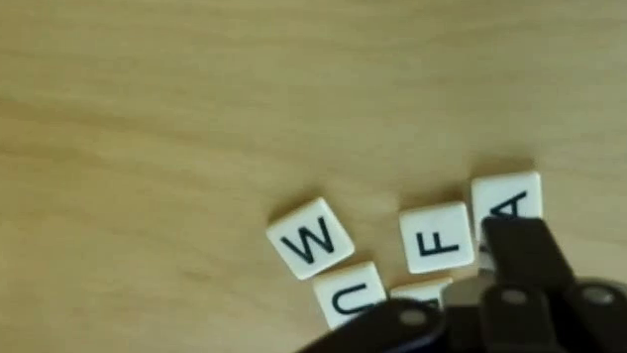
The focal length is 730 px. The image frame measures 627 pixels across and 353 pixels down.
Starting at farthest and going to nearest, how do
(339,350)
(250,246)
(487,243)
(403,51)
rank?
(250,246)
(403,51)
(487,243)
(339,350)

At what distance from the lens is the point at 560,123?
187 millimetres

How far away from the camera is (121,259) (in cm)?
21.2

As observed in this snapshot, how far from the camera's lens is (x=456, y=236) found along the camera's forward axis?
197 mm

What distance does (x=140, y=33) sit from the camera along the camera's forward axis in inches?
7.33

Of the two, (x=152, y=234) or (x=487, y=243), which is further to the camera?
(x=152, y=234)

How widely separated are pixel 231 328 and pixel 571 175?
108mm

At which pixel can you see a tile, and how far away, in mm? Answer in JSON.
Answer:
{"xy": [510, 190], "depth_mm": 191}

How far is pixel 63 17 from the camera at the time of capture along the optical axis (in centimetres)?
18.6

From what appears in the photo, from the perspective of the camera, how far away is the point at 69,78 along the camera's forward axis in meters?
0.192

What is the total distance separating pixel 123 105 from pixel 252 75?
0.113ft

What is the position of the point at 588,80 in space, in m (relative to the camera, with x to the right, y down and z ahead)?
(0.071, -0.025, 0.182)

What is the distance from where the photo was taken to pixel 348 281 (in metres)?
0.204

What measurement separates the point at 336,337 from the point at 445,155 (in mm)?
89

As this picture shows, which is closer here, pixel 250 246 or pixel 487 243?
pixel 487 243

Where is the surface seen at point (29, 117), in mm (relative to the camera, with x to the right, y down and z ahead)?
(-73, -15, 197)

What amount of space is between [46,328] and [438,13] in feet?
0.477

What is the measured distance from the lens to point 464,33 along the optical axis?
0.180 m
